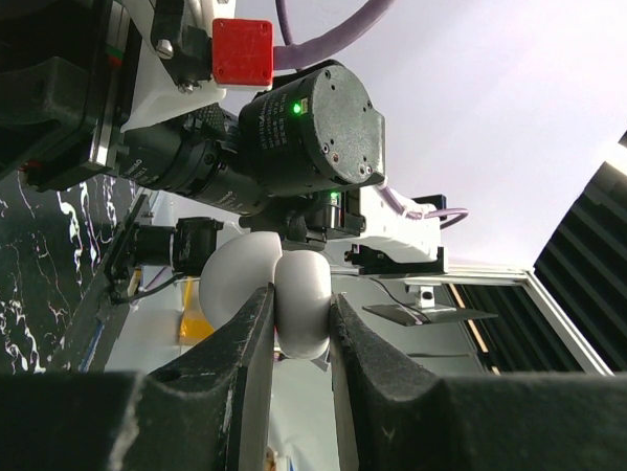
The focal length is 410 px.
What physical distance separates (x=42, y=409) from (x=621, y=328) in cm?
251.0

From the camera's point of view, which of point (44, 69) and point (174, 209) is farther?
point (174, 209)

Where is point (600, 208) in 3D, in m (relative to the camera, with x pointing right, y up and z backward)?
(1.527, 0.142, -2.189)

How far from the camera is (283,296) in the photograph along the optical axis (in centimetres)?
14.0

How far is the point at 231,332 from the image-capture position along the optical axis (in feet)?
0.330

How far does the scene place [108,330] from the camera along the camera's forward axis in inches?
20.57

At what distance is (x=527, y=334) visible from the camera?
2632 millimetres

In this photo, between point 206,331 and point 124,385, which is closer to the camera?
point 124,385

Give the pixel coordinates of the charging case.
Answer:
[293, 289]

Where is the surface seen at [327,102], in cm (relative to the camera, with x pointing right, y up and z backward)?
(0.6, 6.1, -18.8)

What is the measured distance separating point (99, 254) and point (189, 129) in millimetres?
354

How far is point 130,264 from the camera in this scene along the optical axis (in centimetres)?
58.6

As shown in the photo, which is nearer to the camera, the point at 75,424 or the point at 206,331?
the point at 75,424

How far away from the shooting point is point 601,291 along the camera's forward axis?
6.967 ft

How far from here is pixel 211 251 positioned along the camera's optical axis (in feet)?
1.909

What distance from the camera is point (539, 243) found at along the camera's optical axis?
104.1 cm

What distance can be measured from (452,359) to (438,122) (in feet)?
8.972

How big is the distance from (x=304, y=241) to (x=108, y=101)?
160 millimetres
